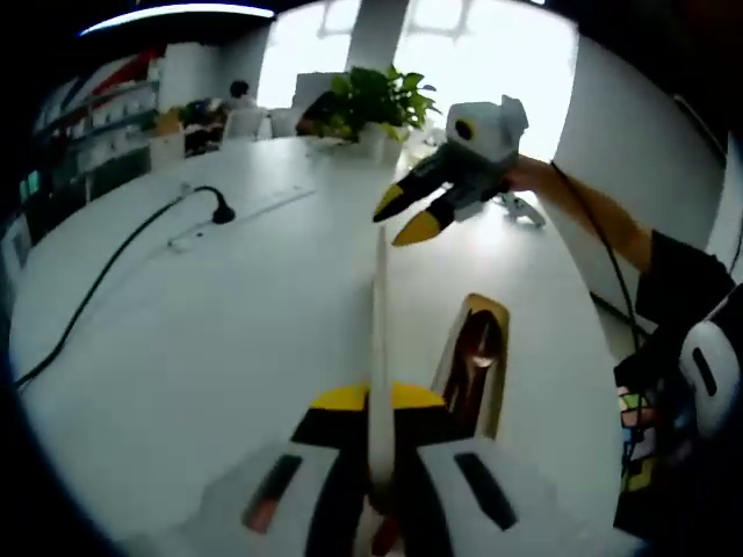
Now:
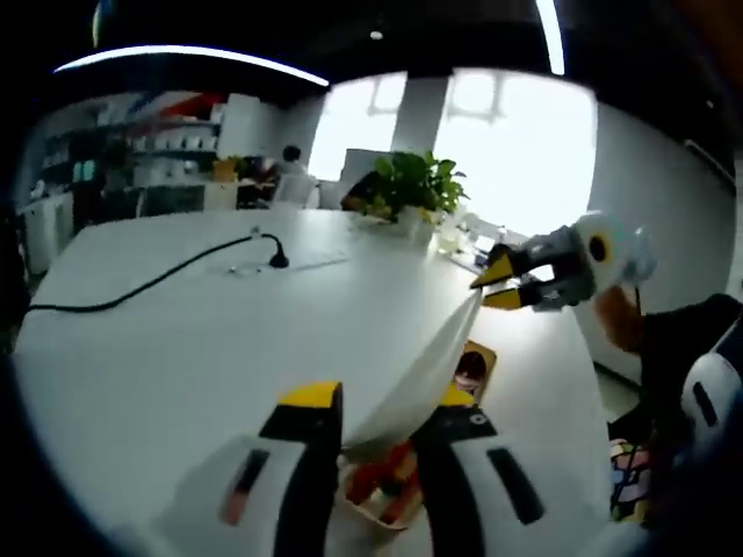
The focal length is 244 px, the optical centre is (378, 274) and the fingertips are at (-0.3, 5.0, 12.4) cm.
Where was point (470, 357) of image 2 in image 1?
[483, 325]
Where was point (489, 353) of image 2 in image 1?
[499, 308]
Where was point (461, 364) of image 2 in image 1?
[470, 329]
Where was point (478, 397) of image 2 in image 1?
[498, 372]
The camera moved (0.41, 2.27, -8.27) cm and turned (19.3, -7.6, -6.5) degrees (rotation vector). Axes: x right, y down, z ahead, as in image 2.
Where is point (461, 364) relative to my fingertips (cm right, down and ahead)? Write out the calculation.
In image 1: (470, 329)
Lens distortion: small
Corrected for the turn = (470, 329) rotated by (-19.3, 7.6, 6.5) degrees = (515, 450)
Parallax in y = 450 - 364 = 86 px
Pixels from centre = 450 - 274 = 176 px
Depth = (focal length * move down - pixels from centre * move ahead) / parallax = (244 * 2.27 - 176 * (-8.27)) / 86 = (553.88 - (-1455.52)) / 86 = 2009.4 / 86 = 23.4 cm
Right of the camera: about 8.8 cm
Down from the camera: about 9.5 cm
From the fingertips = (right, down, depth) - fingertips = (8.8, 9.5, 23.4) - (-0.3, 5.0, 12.4) = (9.1, 4.5, 11.0) cm
Between the fingers? no
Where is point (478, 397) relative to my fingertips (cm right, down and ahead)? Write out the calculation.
In image 1: (498, 372)
Lens distortion: significant, but it mostly cancels in the depth
Corrected for the turn = (498, 372) rotated by (-19.3, 7.6, 6.5) degrees = (558, 526)
Parallax in y = 526 - 397 = 129 px
Pixels from centre = 526 - 274 = 252 px
Depth = (focal length * move down - pixels from centre * move ahead) / parallax = (244 * 2.27 - 252 * (-8.27)) / 129 = (553.88 - (-2084.04)) / 129 = 2637.92 / 129 = 20.4 cm
Right of the camera: about 10.0 cm
Down from the camera: about 12.1 cm
From the fingertips = (right, down, depth) - fingertips = (10.0, 12.1, 20.4) - (-0.3, 5.0, 12.4) = (10.3, 7.1, 8.0) cm
Between the fingers? no
